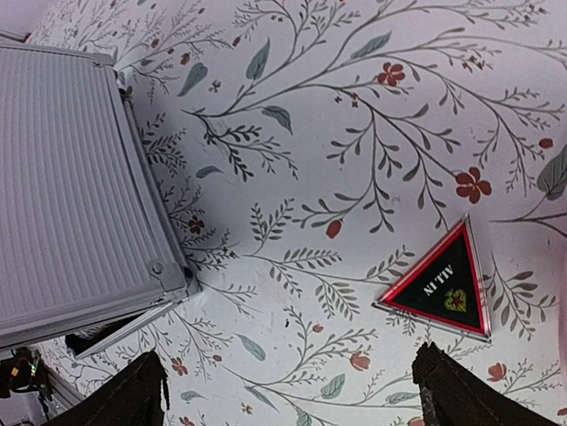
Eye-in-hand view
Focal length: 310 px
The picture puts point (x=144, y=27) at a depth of 26.0 centimeters.
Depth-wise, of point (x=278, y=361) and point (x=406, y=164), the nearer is point (x=406, y=164).
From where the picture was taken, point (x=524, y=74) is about 12.3 centimeters away.
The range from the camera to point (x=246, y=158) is 20.0 centimeters.
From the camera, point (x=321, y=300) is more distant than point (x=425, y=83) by 2.8 centimeters.
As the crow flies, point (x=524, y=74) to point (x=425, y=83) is 5.8 centimeters.
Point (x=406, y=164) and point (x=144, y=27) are 28.4 centimeters apart.
